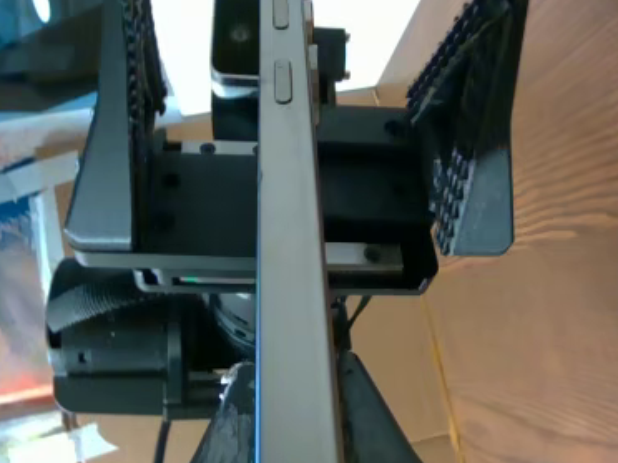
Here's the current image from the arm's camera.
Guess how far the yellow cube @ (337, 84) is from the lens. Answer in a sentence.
I can't answer that: there isn't a yellow cube in the photo.
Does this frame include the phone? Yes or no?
Yes.
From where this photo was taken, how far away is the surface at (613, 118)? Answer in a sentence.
In camera coordinates, the surface at (613, 118) has a depth of 40.6 centimeters.
